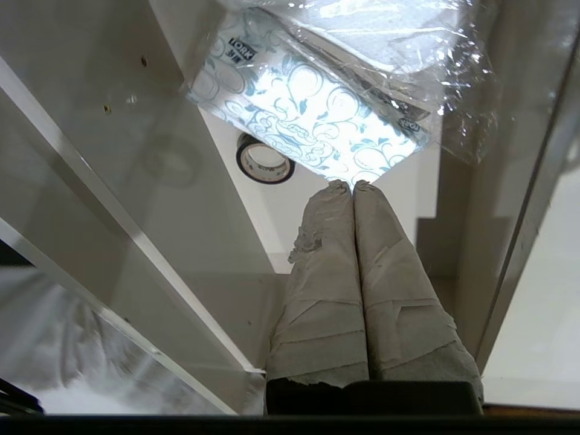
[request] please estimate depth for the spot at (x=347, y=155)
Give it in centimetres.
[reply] 33.1 centimetres
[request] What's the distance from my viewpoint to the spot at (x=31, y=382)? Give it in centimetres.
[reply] 80.7 centimetres
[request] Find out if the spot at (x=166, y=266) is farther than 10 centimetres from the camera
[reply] yes
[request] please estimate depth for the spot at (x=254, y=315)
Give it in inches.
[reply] 19.8 inches
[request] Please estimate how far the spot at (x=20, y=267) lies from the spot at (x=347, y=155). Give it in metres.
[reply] 0.956 metres
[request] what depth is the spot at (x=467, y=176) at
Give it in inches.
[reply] 14.3 inches
